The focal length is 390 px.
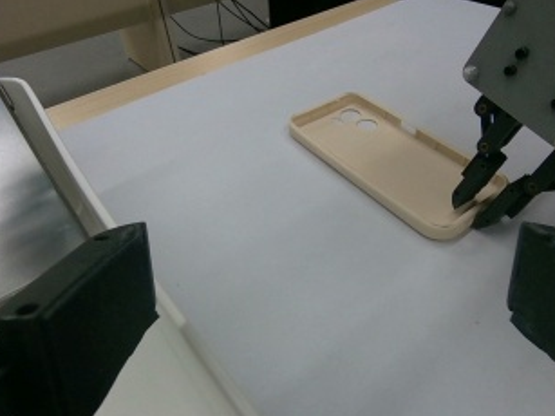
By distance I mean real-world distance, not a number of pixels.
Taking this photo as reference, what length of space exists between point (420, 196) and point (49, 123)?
0.750ft

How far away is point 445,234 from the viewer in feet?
0.795

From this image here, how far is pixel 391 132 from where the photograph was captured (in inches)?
13.11

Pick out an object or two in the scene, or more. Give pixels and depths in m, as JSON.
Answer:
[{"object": "beige phone case", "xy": [391, 161], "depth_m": 0.305}]

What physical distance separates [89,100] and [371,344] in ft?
1.351

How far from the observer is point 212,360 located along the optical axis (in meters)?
0.200

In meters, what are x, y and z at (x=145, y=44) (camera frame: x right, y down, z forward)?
(-0.585, -0.729, 1.782)

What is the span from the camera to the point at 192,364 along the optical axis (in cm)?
20.0

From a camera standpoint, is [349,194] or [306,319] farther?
[349,194]

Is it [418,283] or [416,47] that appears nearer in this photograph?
[418,283]

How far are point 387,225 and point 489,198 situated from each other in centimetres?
7.1

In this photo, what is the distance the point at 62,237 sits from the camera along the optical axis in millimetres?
241

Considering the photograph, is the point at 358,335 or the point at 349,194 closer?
the point at 358,335

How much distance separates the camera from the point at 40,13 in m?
1.365

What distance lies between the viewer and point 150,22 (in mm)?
1596

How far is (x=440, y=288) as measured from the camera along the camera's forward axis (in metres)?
0.220

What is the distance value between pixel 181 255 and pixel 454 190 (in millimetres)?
182

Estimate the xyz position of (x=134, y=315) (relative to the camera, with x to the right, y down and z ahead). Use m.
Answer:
(-0.031, 0.024, 0.087)
